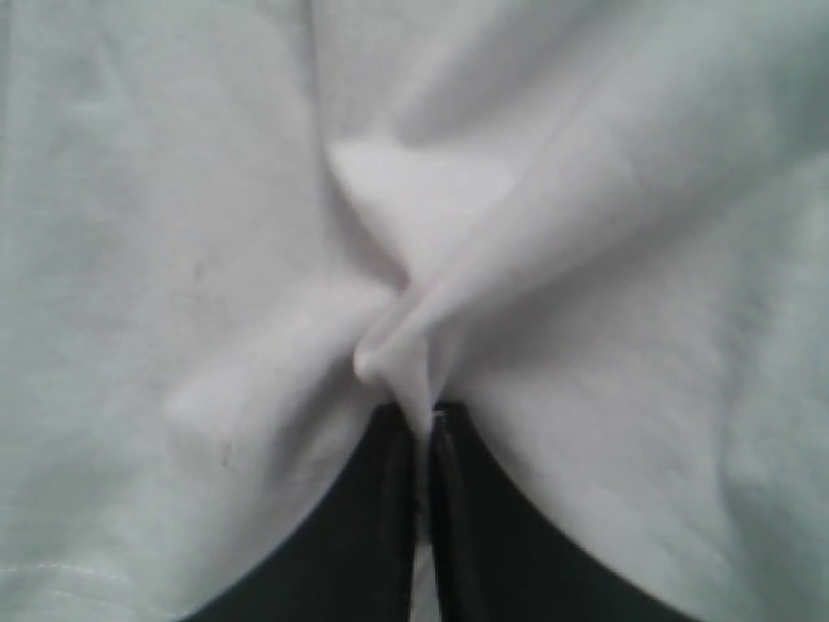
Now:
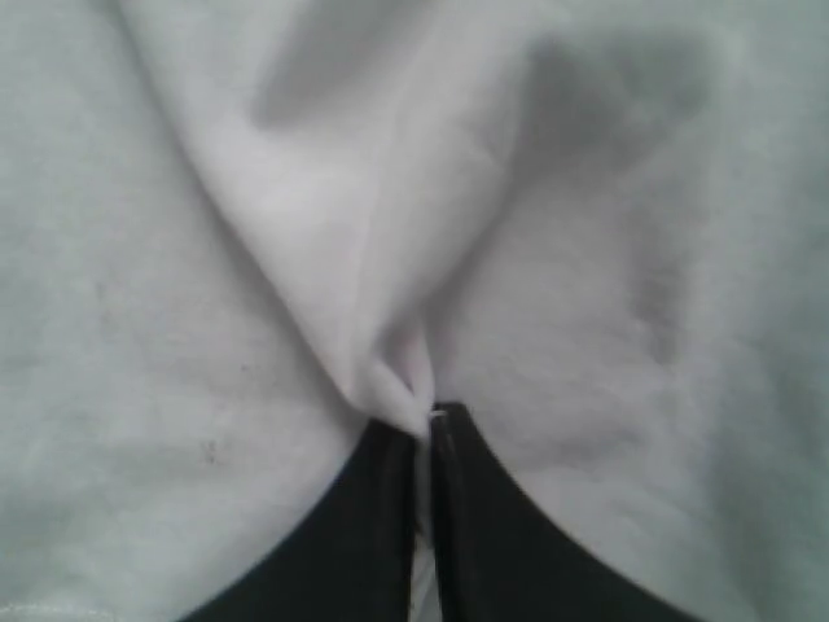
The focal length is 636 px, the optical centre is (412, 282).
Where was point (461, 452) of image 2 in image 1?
on the gripper
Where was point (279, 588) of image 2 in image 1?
on the gripper
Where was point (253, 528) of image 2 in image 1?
hidden
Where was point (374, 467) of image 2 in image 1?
on the gripper
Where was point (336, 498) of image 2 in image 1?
on the gripper
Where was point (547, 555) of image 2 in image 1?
on the gripper
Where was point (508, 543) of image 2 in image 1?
on the gripper
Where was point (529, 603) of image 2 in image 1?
on the gripper
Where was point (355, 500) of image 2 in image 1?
on the gripper
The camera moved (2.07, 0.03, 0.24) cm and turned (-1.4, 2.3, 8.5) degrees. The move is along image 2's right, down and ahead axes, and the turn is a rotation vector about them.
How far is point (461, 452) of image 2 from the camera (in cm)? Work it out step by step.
Same point in image 1: it moves with the camera, so can't triangulate
Estimated depth ≈ 9.5 cm
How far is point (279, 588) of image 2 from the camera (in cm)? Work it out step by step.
Same point in image 1: it moves with the camera, so can't triangulate
Estimated depth ≈ 6.4 cm
